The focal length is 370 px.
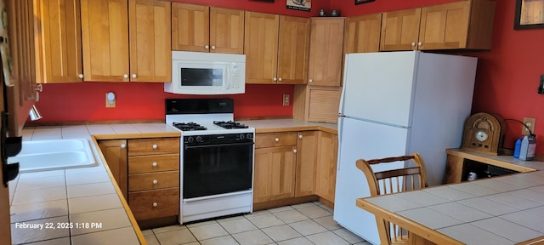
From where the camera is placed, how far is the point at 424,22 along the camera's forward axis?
3.05 m

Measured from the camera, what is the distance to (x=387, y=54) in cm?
276

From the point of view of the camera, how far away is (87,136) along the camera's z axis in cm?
278

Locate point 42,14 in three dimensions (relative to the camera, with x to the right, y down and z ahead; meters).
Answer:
(-1.39, -0.65, 2.24)

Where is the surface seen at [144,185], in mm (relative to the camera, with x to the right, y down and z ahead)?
(-1047, 522, 3059)

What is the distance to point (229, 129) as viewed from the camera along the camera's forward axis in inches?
131

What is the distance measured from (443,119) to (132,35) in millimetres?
2578

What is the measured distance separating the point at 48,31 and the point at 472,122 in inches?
119

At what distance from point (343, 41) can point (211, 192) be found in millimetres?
2011

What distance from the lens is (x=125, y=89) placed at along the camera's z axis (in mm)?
3434

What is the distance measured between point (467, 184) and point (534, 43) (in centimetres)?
144

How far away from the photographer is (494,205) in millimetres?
1583

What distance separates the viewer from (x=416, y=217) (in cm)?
139

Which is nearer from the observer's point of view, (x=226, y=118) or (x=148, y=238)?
(x=148, y=238)

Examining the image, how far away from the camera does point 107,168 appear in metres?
1.91

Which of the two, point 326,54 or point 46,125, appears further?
point 326,54

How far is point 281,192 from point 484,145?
73.0 inches

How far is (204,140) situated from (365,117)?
4.50 ft

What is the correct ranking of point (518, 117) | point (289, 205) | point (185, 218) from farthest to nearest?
point (289, 205) > point (185, 218) > point (518, 117)

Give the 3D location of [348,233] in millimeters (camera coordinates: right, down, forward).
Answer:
(672, 969, 3240)

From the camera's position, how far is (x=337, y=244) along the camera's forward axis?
3.02m

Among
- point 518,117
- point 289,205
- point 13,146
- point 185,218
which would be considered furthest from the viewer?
point 289,205

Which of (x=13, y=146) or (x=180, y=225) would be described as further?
(x=180, y=225)
